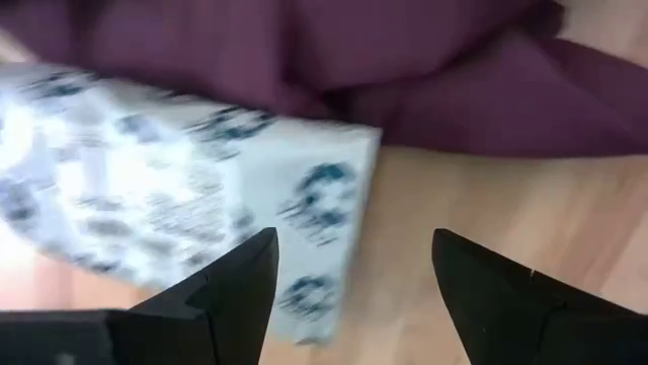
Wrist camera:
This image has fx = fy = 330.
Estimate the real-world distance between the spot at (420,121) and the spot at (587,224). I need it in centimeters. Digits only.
10.7
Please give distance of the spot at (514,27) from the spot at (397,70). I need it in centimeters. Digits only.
4.6
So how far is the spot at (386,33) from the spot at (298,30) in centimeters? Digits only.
3.6
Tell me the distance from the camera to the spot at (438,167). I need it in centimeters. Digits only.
17.7
